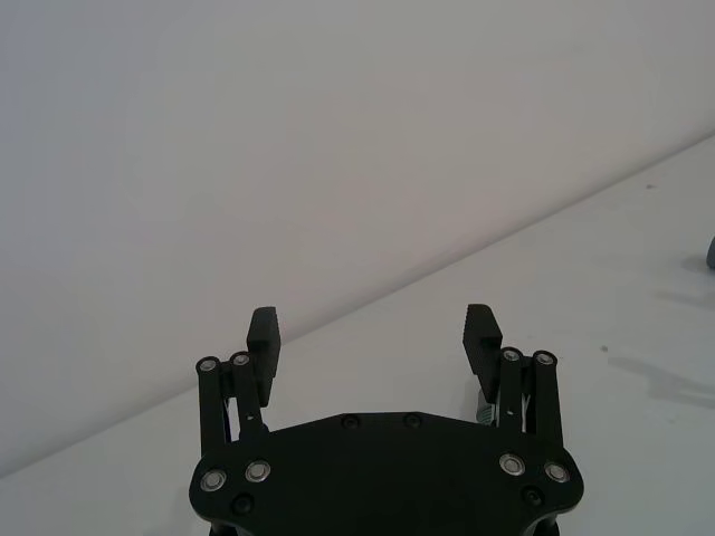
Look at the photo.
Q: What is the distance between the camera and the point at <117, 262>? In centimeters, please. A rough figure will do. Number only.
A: 32
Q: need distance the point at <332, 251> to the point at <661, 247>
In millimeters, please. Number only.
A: 308
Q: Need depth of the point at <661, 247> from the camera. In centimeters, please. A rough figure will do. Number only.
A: 41
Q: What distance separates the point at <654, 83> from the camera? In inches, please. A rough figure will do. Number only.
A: 20
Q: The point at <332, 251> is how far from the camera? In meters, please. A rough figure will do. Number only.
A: 0.39
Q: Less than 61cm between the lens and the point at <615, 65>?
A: yes
